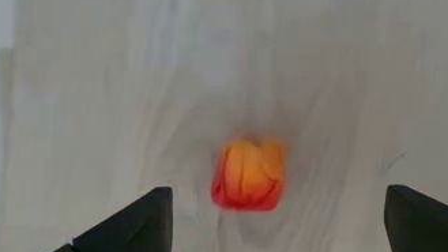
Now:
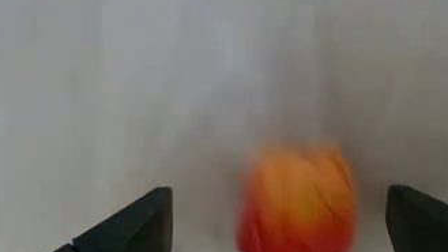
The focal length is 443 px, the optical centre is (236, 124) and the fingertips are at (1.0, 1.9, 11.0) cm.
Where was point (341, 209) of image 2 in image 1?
[276, 178]
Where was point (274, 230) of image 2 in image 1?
[233, 188]
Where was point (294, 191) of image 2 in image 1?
[248, 164]
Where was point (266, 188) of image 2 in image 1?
[229, 161]
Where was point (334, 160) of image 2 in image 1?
[276, 148]
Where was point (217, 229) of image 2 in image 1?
[196, 185]
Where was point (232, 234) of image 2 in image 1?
[206, 188]
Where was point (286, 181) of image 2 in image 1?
[243, 158]
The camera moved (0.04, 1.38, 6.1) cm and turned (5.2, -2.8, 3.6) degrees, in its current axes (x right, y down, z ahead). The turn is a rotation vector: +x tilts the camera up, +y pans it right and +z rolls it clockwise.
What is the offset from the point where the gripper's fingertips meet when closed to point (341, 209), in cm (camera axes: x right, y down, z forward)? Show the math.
Same point in image 1: (276, 178)
Lens distortion: small
With the camera's turn undone = (276, 178) rotated by (-5.2, 2.8, -3.6) degrees = (303, 216)
Shift in x = 303 − 341 = -38 px
Pixels from centre = 303 − 236 = 67 px
Depth = (focal length × move right − pixels from centre × move ahead) ÷ shift = (443 × 0.04 − 67 × 6.1) ÷ (-38) = (17.72 − 408.7) ÷ (-38) = -390.98 ÷ (-38) = 10.3 cm
Right of the camera = (x − centre x) × depth ÷ focal length = (341 − 236) × 10.3 ÷ 443 = 2.4 cm
Down from the camera = (y − centre y) × depth ÷ focal length = (209 − 124) × 10.3 ÷ 443 = 2.0 cm
From the fingertips = (right, down, depth) − fingertips = (2.4, 2.0, 10.3) − (1.0, 1.9, 11.0) = (1.4, 0.1, -0.7) cm
Between the fingers? yes
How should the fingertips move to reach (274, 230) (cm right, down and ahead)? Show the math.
Same point in image 1: (233, 188)
Lens distortion: small
With the camera's turn undone = (233, 188) rotated by (-5.2, 2.8, -3.6) degrees = (260, 229)
Shift in x = 260 − 274 = -14 px
Pixels from centre = 260 − 236 = 24 px
Depth = (focal length × move right − pixels from centre × move ahead) ÷ shift = (443 × 0.04 − 24 × 6.1) ÷ (-14) = (17.72 − 146.4) ÷ (-14) = -128.68 ÷ (-14) = 9.2 cm
Right of the camera = (x − centre x) × depth ÷ focal length = (274 − 236) × 9.2 ÷ 443 = 0.8 cm
Down from the camera = (y − centre y) × depth ÷ focal length = (230 − 124) × 9.2 ÷ 443 = 2.2 cm
From the fingertips = (right, down, depth) − fingertips = (0.8, 2.2, 9.2) − (1.0, 1.9, 11.0) = (-0.2, 0.3, -1.8) cm
Between the fingers? yes
